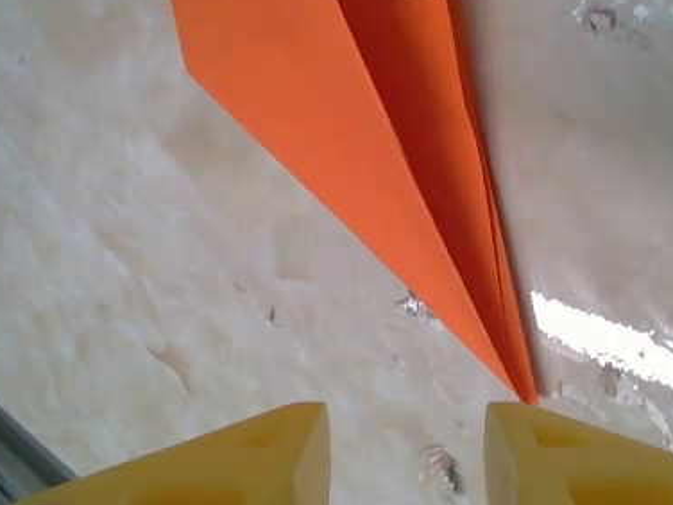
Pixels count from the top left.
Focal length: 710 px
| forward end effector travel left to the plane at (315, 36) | 10.2 cm |
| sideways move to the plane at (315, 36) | left: 2.2 cm |
